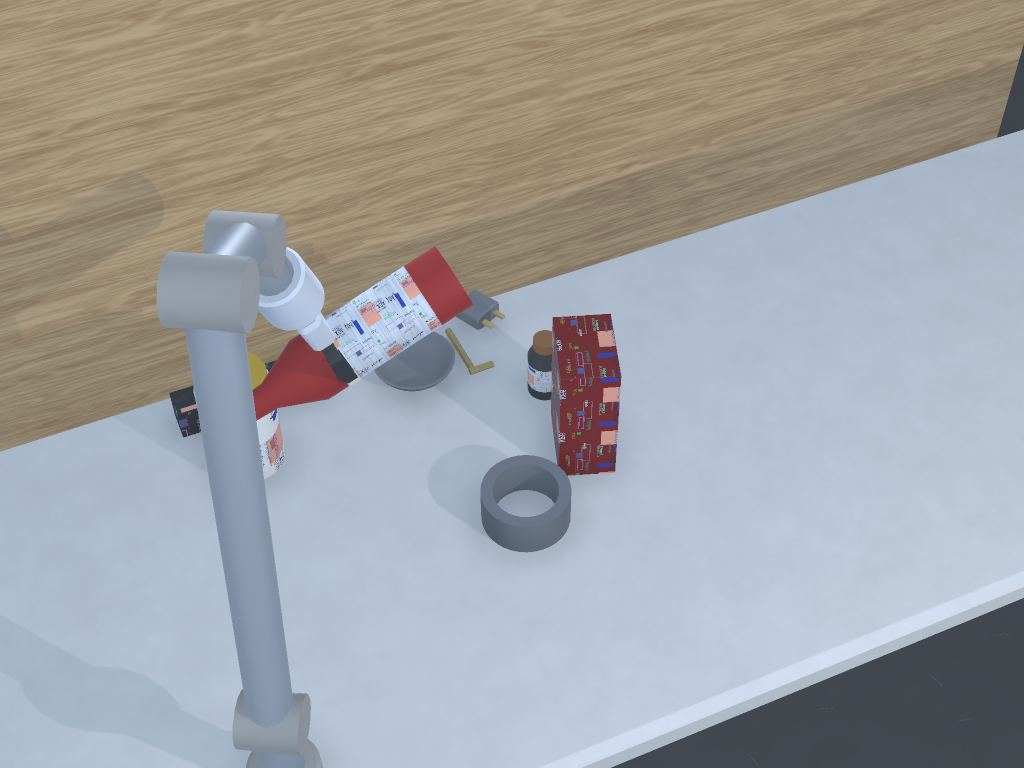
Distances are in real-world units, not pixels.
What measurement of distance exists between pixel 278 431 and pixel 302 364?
20.3cm

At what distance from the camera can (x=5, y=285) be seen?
2.119m

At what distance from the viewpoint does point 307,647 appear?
5.469 feet

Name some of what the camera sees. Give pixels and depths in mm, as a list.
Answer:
- charger (481, 311): 1972 mm

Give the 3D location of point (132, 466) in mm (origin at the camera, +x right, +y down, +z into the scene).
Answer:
(-454, 99, 1839)

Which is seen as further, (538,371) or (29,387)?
(29,387)

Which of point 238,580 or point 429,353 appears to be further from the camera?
point 429,353

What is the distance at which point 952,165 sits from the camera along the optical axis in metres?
2.195

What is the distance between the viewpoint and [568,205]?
97.17 inches

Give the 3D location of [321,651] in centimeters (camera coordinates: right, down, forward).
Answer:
(-20.6, 29.0, 166.3)

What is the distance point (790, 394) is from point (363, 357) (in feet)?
1.894

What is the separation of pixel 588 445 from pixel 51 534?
629 mm

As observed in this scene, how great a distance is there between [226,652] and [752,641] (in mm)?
570

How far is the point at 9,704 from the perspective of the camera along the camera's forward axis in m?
1.623

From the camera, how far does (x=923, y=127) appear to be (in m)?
2.700

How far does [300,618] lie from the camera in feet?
5.551

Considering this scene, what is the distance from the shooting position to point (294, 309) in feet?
4.837

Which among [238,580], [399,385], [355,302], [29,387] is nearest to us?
[238,580]
